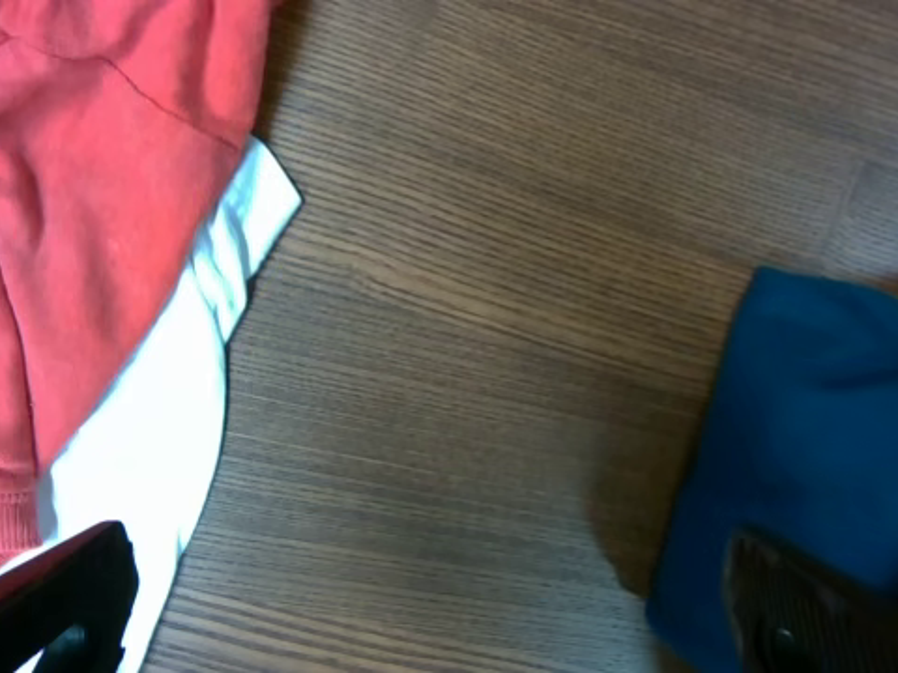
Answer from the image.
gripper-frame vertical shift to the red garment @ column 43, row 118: Up by 2.1 inches
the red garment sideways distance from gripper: Left by 4.2 inches
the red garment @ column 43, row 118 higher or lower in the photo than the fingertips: Higher
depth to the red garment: 6.6 inches
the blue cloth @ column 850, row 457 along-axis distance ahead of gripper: 4.5 inches
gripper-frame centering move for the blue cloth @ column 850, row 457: Right by 6.2 inches / down by 2.7 inches
